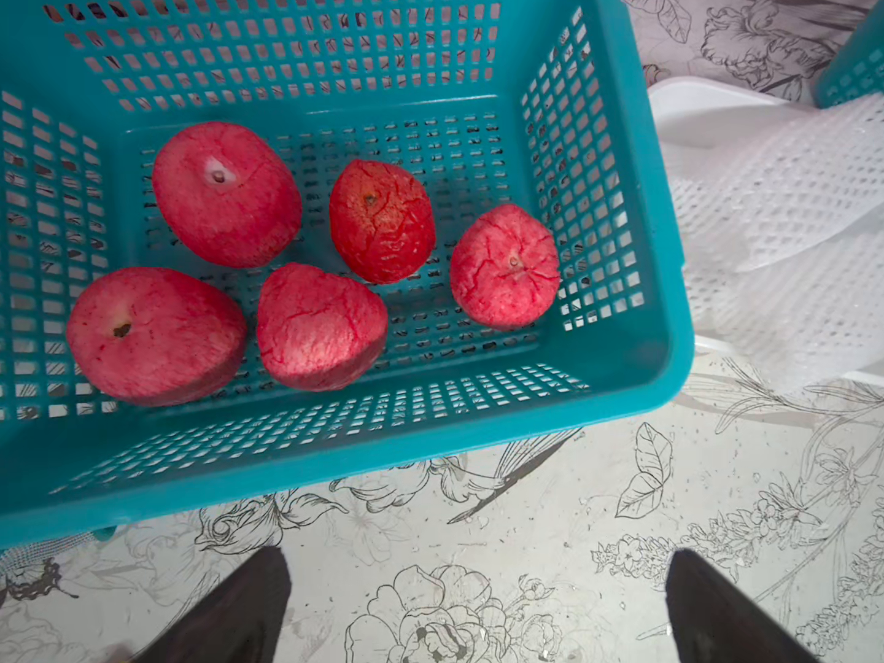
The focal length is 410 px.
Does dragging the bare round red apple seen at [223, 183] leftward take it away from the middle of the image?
yes
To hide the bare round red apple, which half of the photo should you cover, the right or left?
left
